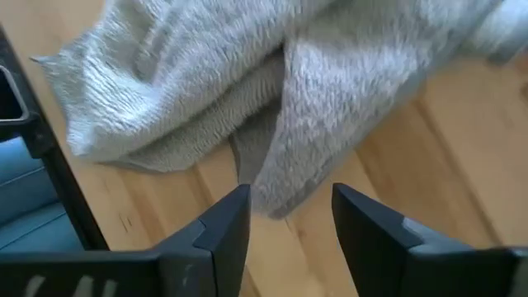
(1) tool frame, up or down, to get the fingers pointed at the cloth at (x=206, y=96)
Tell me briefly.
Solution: The gripper should go up.
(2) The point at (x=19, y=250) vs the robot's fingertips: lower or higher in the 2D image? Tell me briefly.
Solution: The point at (x=19, y=250) is lower in the 2D image.
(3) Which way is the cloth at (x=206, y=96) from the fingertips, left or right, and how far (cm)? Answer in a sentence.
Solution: The off-center distance of the cloth at (x=206, y=96) from the gripper centerline is 4.1 cm to the left.
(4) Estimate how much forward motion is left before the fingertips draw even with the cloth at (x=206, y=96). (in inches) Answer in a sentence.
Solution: The cloth at (x=206, y=96) lies ahead of the gripper tips, along the gripper axis, by 1.4 in.
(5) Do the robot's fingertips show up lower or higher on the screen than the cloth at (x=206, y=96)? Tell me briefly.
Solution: The robot's fingertips are lower in the picture.
